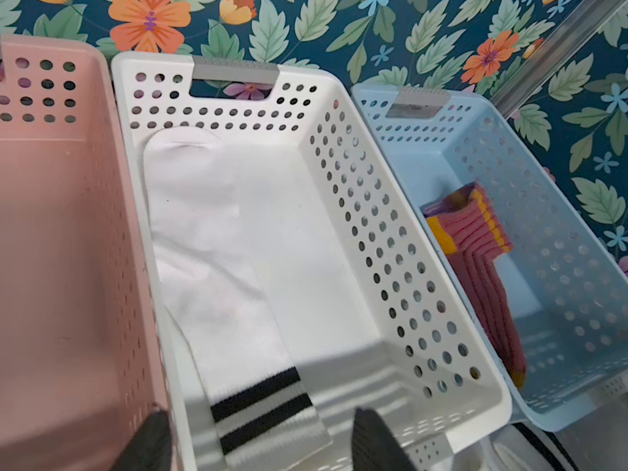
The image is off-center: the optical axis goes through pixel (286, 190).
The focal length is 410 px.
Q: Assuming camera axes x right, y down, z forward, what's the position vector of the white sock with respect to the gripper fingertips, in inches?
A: (0.0, 3.7, 7.0)
